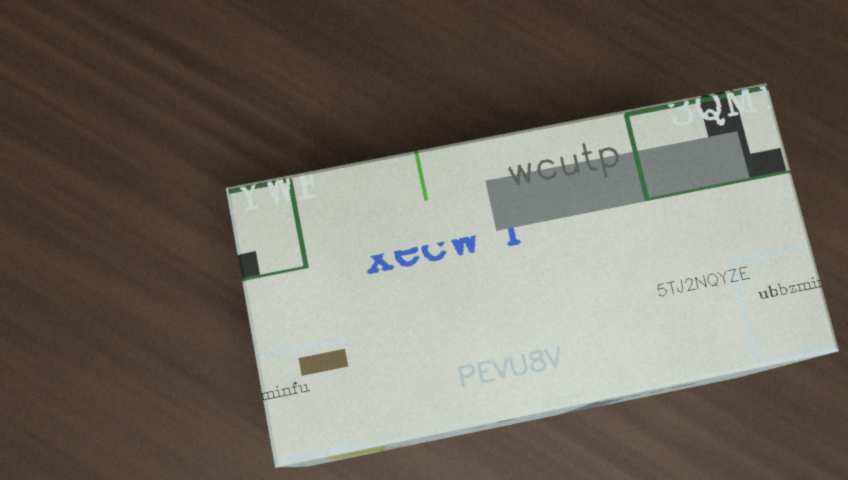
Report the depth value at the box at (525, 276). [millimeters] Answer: Approx. 243 millimetres
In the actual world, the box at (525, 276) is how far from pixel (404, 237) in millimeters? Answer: Approx. 27 millimetres
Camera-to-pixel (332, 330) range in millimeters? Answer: Approx. 240 millimetres
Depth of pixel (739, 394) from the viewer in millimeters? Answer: Approx. 316 millimetres
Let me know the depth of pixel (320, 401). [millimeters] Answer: Approx. 237 millimetres
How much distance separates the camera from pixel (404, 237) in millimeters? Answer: Approx. 244 millimetres
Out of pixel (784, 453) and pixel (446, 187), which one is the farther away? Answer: Pixel (784, 453)
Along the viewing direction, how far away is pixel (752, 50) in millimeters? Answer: Approx. 335 millimetres
